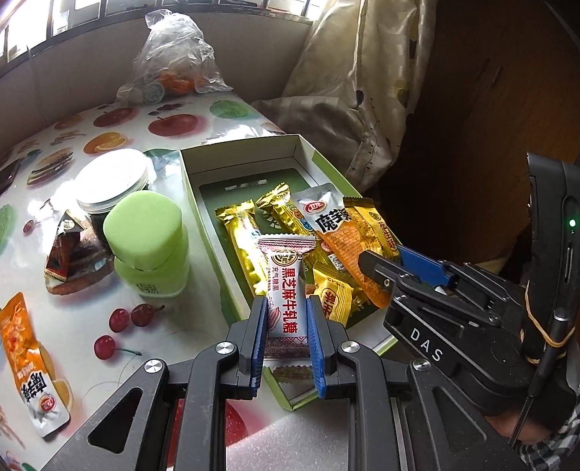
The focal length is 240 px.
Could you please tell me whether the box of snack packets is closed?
No, it is open.
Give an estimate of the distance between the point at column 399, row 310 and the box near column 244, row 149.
Roughly 8.9 inches.
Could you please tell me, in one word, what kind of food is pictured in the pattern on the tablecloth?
Fruit
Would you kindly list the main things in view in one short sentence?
There is a black gripper holding a wrapped bar, an open box of snack packets, a green container, a white-lidded jar, an orange and white packet, a small dark red packet and a clear plastic bag on a table.
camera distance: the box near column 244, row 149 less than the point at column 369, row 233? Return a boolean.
False
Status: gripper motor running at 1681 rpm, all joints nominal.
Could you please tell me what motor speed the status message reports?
1681 rpm
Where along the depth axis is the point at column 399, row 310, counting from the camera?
Roughly 3.9 inches.
